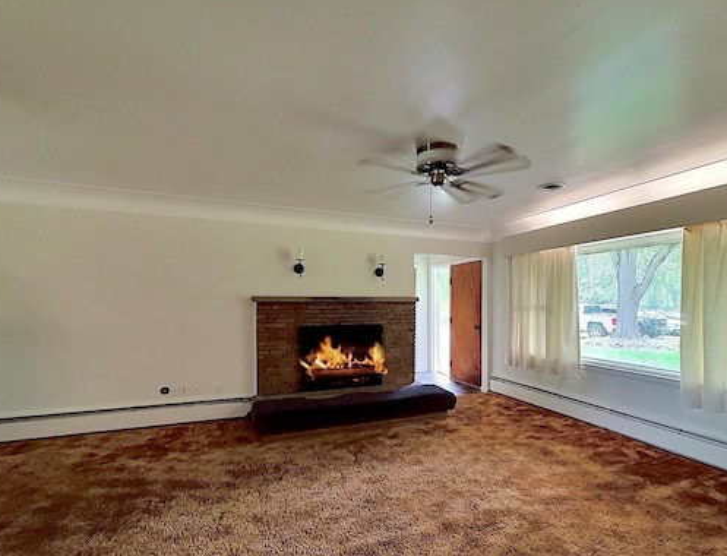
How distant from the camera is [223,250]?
16.0 ft

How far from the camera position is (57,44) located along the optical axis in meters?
1.91

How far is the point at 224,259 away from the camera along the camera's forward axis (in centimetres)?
489

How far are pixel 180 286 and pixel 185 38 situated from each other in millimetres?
3385

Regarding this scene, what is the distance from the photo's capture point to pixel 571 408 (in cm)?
452

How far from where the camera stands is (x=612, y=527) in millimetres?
2192

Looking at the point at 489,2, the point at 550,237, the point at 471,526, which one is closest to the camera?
the point at 489,2

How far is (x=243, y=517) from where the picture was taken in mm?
2513

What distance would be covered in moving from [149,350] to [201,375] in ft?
1.96

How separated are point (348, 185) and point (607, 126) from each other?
7.08 ft

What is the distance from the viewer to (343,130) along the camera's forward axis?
262 centimetres

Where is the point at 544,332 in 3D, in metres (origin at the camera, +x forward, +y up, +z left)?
(4.88, -0.72, -2.35)

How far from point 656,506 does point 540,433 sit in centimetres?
154

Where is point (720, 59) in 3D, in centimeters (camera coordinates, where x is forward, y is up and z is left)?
(172, 98, -162)

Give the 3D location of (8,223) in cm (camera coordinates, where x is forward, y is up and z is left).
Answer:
(427, 51, 344)

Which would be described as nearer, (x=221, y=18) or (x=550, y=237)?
(x=221, y=18)

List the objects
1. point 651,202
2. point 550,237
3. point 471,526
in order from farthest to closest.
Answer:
1. point 550,237
2. point 651,202
3. point 471,526

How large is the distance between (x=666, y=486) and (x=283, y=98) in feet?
12.3

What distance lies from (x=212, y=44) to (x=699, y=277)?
3955mm

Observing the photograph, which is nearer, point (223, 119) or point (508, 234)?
point (223, 119)

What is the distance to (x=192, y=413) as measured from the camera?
466cm

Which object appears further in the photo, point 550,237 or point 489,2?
point 550,237

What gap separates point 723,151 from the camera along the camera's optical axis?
9.09 feet
